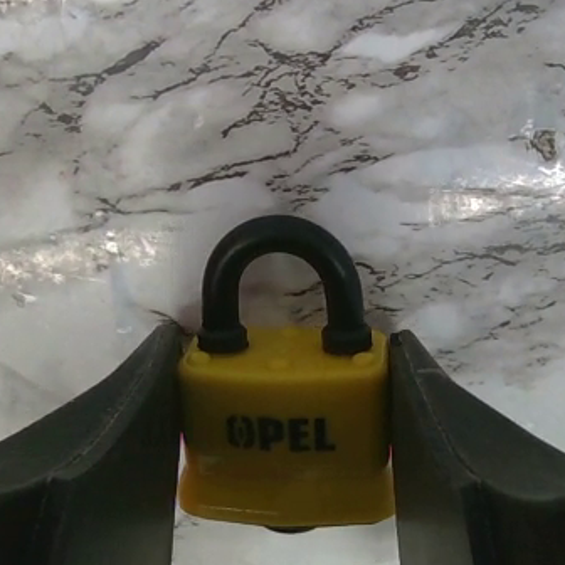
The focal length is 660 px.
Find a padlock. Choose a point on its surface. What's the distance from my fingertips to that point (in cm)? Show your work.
Where the fingertips would meet: at (290, 343), depth: about 14.9 cm
Padlock: at (286, 404), depth: about 12.9 cm
Forward = object depth - fingertip depth = 12.9 - 14.9 = -2.0 cm
Right of the fingertips: about 0.0 cm
Down from the fingertips: about 1.0 cm
Total distance = sqrt(forward^2 + right^2 + down^2) = sqrt((-2.0)^2 + 0.0^2 + 1.0^2) = 2.2 cm
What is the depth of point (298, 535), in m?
0.179
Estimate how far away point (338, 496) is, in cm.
13.5
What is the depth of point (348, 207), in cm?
14.2
